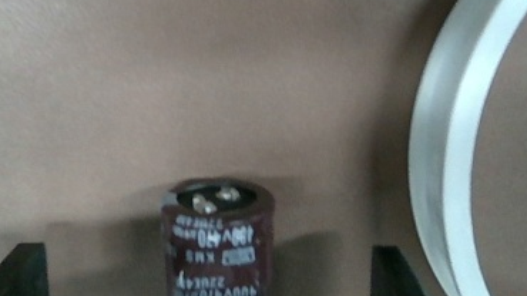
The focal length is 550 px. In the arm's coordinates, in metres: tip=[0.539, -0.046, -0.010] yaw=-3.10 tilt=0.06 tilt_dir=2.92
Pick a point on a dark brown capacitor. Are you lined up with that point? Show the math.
Dark brown capacitor: at (218, 289)
Going straight down, the gripper lands at: (209, 275)
Gap right in the image ≈ 0.003 m
Gap up in the image ≈ 0.014 m, ignoring height (the point only appears below the landing spot because of the viewpoint)
Image right, in the arm's axes = (cos(yaw), sin(yaw)) = (cos(-3.10), sin(-3.10)) = (-0.999, -0.042)
Image up, in the arm's axes = (-sin(yaw), cos(yaw)) = (0.042, -0.999)
Move = gap right * image right + gap up * image up = 0.003 * (-0.999, -0.042) + 0.014 * (0.042, -0.999) = (-0.002, -0.014) m
Target = tip + move = (0.539, -0.046) + (-0.002, -0.014) = (0.537, -0.060) m
Distance to move = sqrt((-0.002)^2 + (-0.014)^2) = 0.014 m
Lined up (within 0.02 m)? 0.014 < 0.02, so yes
